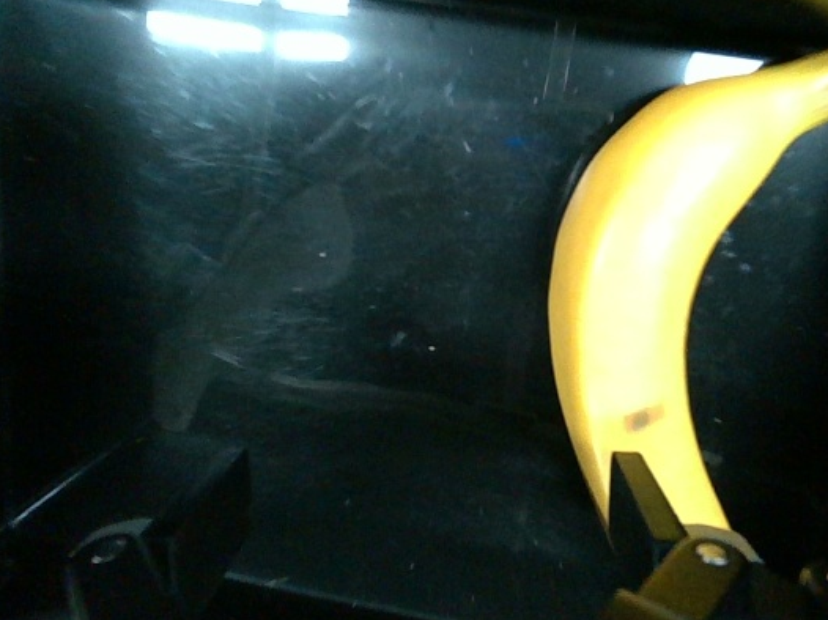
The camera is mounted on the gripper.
Operator: how do i move the hand so it points straight at the banana at [654, 202], left/right and up/down
Robot: right by 5.7 centimeters; up by 7.6 centimeters
Operator: How far does the camera sit from the banana at [654, 202]?
Robot: 15.3 centimeters
